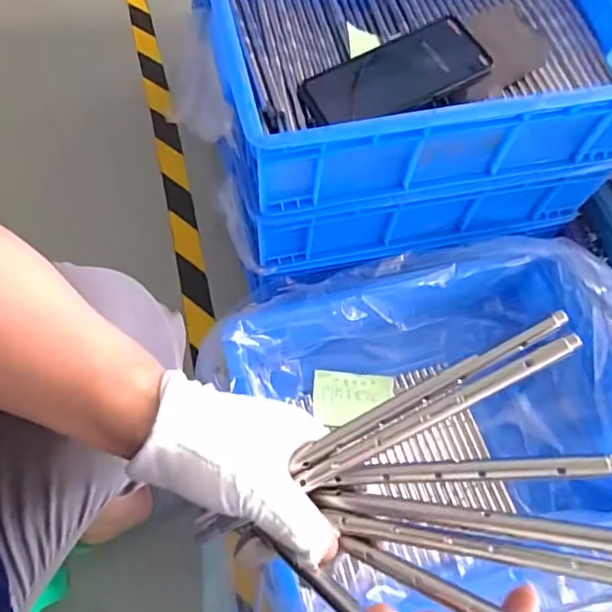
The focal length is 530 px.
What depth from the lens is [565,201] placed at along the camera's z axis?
62.8 centimetres

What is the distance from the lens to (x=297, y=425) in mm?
278

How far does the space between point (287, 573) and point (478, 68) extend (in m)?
0.480

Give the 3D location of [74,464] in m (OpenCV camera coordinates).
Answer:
(-0.143, 0.096, 0.322)

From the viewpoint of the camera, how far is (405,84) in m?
0.477

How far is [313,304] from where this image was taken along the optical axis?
582 millimetres

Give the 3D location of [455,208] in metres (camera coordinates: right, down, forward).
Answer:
(0.160, -0.108, 0.574)

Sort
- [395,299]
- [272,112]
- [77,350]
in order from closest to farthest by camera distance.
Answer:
[77,350]
[272,112]
[395,299]

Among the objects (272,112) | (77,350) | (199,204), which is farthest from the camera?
(199,204)

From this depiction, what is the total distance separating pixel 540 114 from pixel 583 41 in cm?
14.6

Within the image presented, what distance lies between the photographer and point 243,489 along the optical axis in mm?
240

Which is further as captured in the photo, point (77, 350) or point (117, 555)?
point (117, 555)

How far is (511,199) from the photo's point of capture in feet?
1.922

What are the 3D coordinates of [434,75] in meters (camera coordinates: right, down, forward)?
(0.116, -0.212, 0.474)

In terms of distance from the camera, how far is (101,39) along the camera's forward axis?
1.166m

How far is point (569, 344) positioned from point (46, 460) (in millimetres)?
293

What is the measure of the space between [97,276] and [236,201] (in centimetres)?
25.8

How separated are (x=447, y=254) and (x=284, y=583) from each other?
378 millimetres

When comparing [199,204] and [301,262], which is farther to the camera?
[199,204]

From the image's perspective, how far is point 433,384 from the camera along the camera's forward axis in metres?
0.255

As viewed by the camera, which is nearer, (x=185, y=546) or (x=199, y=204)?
(x=185, y=546)

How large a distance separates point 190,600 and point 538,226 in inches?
24.37

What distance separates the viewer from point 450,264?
59.5cm
